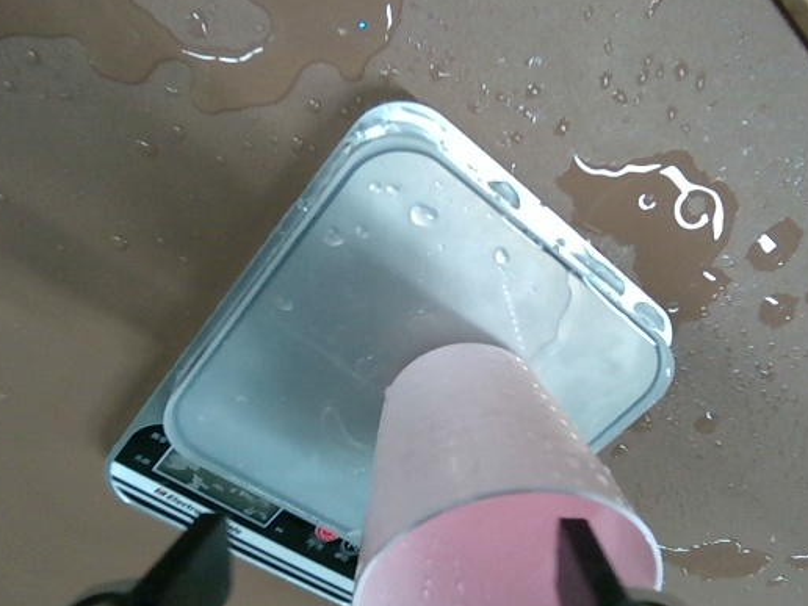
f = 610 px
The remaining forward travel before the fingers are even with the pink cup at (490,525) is nineteen millimetres.
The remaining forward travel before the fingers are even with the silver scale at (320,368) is fifty millimetres.
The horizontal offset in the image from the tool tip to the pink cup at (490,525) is twenty-eight millimetres right.
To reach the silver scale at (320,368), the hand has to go left.
